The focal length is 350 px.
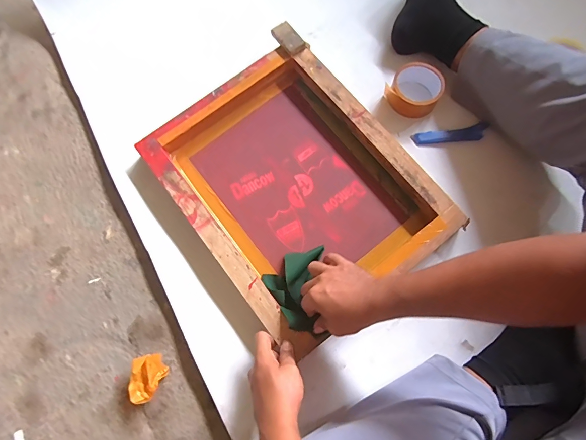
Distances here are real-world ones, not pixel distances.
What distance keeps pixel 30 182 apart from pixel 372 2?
2.554 feet

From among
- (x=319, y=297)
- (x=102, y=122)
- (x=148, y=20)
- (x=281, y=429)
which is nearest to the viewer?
(x=281, y=429)

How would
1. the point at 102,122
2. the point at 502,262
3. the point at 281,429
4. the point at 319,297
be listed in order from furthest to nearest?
1. the point at 102,122
2. the point at 319,297
3. the point at 281,429
4. the point at 502,262

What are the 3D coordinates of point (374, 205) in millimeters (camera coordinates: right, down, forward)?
(147, -27, 631)

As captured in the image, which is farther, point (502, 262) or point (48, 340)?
point (48, 340)

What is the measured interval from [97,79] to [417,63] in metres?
0.64

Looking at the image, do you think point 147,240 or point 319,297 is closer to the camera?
point 319,297

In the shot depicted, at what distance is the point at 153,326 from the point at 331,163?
42.3cm

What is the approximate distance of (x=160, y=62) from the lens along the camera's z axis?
0.76 meters

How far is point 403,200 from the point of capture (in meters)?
0.62

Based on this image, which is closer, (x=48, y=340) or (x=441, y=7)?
(x=48, y=340)

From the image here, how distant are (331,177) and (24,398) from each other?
0.63m

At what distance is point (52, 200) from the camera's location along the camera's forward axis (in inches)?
26.08

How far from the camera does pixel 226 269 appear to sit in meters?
0.57

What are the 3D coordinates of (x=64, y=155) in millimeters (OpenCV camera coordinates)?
(-447, -125, 684)

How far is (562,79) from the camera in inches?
20.33

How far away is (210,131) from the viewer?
0.66 metres

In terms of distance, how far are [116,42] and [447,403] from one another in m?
0.91

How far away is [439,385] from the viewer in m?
0.51

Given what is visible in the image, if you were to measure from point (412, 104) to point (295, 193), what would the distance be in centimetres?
28.2

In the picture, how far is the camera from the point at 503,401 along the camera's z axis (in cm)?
48.7

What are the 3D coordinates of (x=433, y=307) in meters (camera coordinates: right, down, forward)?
(0.171, 0.106, 0.425)

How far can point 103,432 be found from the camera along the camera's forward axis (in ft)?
1.83
